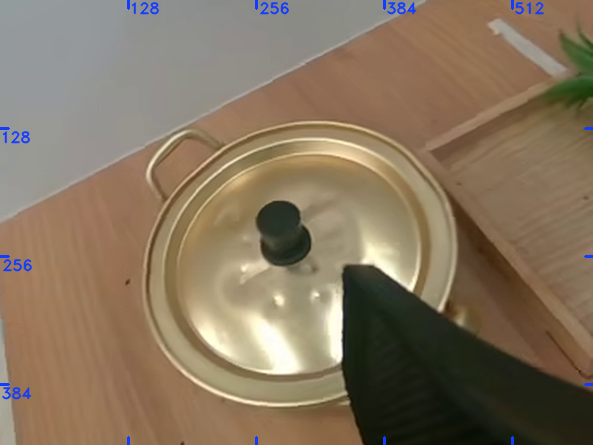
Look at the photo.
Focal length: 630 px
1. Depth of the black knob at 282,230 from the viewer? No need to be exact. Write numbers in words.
twelve inches
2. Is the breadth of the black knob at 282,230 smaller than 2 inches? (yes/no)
yes
